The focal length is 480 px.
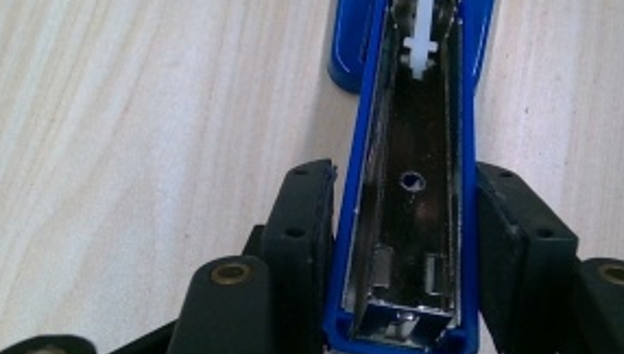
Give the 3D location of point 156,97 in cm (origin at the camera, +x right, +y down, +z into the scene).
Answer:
(-5.0, -2.6, 16.2)

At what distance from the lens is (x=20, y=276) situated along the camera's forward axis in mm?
150

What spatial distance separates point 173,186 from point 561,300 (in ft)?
0.389

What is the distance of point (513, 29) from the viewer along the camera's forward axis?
16.0 cm

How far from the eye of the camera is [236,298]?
0.067 metres

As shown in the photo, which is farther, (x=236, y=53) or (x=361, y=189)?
(x=236, y=53)

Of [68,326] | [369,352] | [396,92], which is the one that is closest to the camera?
[369,352]

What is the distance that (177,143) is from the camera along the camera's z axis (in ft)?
0.516

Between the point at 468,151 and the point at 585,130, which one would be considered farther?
the point at 585,130

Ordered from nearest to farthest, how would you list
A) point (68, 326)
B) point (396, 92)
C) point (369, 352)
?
point (369, 352), point (396, 92), point (68, 326)

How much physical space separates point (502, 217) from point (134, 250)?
0.114 meters

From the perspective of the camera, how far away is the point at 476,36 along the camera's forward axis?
0.503 ft

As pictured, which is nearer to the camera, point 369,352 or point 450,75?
point 369,352

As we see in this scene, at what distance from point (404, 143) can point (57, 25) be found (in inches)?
5.27

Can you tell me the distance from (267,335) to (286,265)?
0.016 meters

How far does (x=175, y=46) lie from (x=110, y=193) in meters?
0.052

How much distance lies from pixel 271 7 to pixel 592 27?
0.112 metres

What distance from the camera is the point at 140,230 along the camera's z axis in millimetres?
151

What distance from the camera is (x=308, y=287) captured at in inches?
2.96

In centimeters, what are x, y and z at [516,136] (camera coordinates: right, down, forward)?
(6.7, -1.3, 15.1)

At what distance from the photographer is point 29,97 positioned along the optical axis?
0.539 feet

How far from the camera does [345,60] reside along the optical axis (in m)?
0.151

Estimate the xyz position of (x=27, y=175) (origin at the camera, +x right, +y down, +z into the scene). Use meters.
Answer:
(-0.088, 0.000, 0.158)
